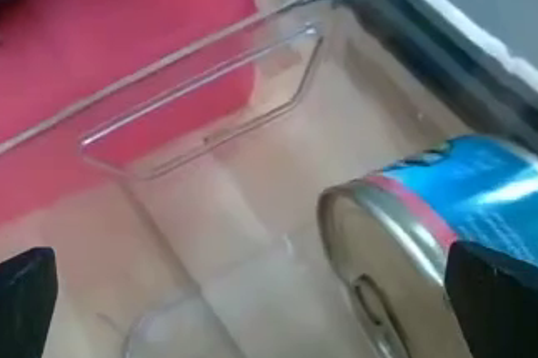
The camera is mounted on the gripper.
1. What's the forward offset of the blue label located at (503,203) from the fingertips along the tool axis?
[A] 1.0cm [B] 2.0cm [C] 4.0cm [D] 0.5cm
[B]
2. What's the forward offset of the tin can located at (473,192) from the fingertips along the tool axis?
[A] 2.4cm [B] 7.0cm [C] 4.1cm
[A]
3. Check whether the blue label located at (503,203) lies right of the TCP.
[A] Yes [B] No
[A]
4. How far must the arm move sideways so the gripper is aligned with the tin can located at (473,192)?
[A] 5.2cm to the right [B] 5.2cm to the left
[A]
